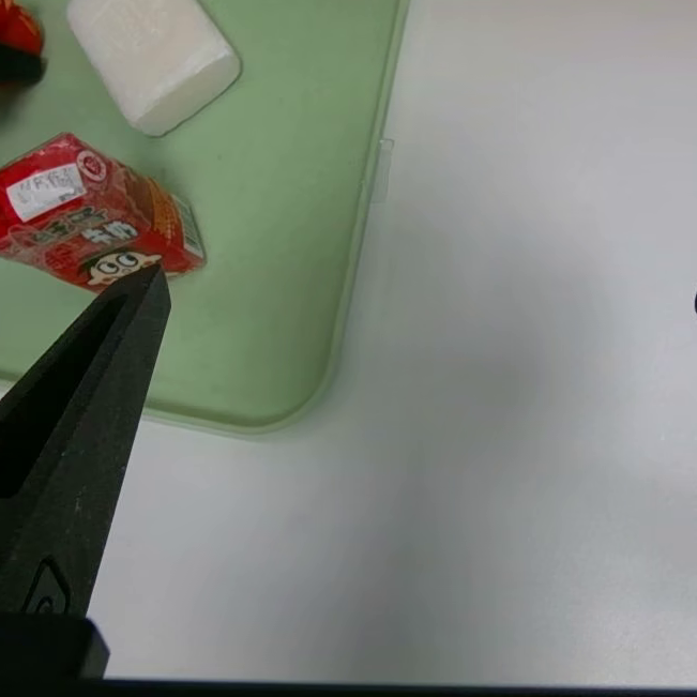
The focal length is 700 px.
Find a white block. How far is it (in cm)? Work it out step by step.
Location: (153, 42)
Endpoints: (101, 76), (198, 4)
Size in pixels = √((198 − 101)² + (76 − 4)²) = 121 px
Physical size ≈ 5.7 cm
Distance from the camera = focal length × physical size / size in pixels = 700 × 5.7 / 121 = 33.0 cm
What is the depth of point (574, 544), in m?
0.258
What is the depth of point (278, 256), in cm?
31.4
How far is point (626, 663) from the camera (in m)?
0.245
